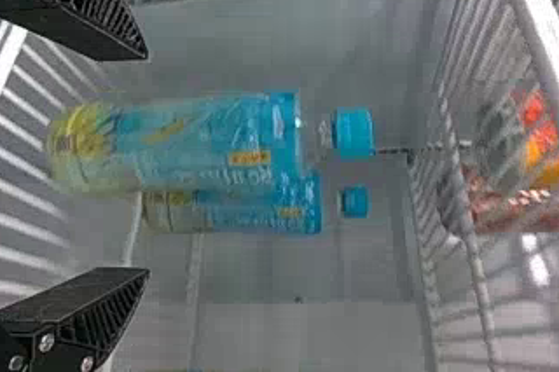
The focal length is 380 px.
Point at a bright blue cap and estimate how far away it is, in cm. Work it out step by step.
Location: (353, 144)
Opposite edges: (353, 109), (353, 158)
Apparent size = 158 - 109 = 49 px
Physical size ≈ 3.0 cm
Depth = focal length × physical size / apparent size = 380 × 3.0 / 49 = 23.3 cm
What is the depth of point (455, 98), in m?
0.301
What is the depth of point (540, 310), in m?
0.416
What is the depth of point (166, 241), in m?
0.435
